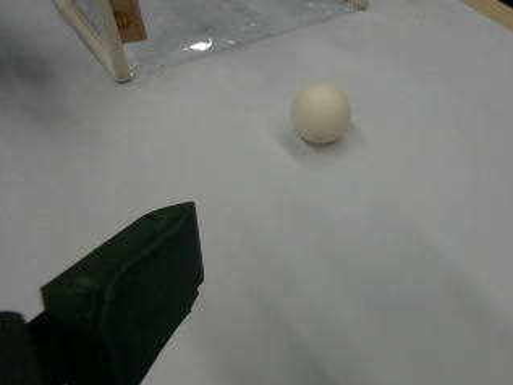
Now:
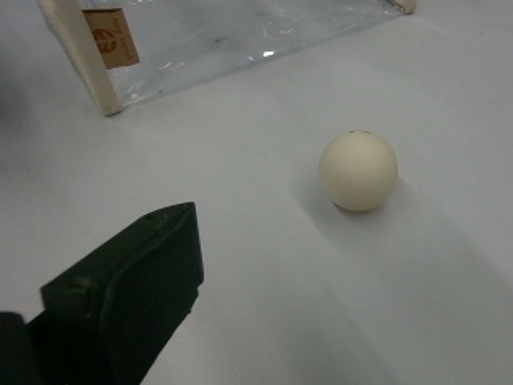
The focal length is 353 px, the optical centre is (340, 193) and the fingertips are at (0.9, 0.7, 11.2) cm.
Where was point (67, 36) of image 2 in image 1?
[80, 23]
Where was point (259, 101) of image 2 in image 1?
[243, 72]
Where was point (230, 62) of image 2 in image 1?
[218, 43]
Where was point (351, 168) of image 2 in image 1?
[316, 107]
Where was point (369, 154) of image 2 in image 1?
[329, 97]
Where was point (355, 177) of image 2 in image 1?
[319, 113]
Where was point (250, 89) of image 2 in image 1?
[235, 64]
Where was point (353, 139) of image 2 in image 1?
[317, 86]
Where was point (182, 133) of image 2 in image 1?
[182, 95]
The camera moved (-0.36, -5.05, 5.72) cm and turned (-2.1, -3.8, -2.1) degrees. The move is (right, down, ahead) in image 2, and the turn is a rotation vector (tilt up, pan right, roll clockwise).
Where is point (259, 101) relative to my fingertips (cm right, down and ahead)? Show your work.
Same point in image 1: (243, 72)
Lens distortion: small
Without the rotation = (243, 72) rotated by (2.1, 3.8, 2.1) degrees = (271, 56)
Parallax in y = 56 - 101 = -45 px
Pixels from centre = 56 - 193 = -137 px
Depth = (focal length × move down - pixels from centre × move ahead) / parallax = (353 × (-5.05) - (-137) × 5.72) / (-45) = (-1782.65 - (-783.64)) / (-45) = -999.01 / (-45) = 22.2 cm
Right of the camera = (x - centre x) × depth / focal length = (259 - 340) × 22.2 / 353 = -5.1 cm
Down from the camera = (y - centre y) × depth / focal length = (101 - 193) × 22.2 / 353 = -5.8 cm
Offset = (right, down, depth) - fingertips = (-5.1, -5.8, 22.2) - (0.9, 0.7, 11.2) = (-6.0, -6.5, 11.0) cm
If I closed now, would that point be between the fingertips? no
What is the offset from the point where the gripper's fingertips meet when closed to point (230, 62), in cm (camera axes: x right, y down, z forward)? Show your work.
Same point in image 1: (218, 43)
Lens distortion: small
Without the rotation = (218, 43) rotated by (2.1, 3.8, 2.1) degrees = (248, 27)
Parallax in y = 27 - 62 = -35 px
Pixels from centre = 27 - 193 = -166 px
Depth = (focal length × move down - pixels from centre × move ahead) / parallax = (353 × (-5.05) - (-166) × 5.72) / (-35) = (-1782.65 - (-949.52)) / (-35) = -833.13 / (-35) = 23.8 cm
Right of the camera = (x - centre x) × depth / focal length = (230 - 340) × 23.8 / 353 = -7.4 cm
Down from the camera = (y - centre y) × depth / focal length = (62 - 193) × 23.8 / 353 = -8.8 cm
Offset = (right, down, depth) - fingertips = (-7.4, -8.8, 23.8) - (0.9, 0.7, 11.2) = (-8.3, -9.5, 12.6) cm
If I closed now, would that point be between the fingertips? no
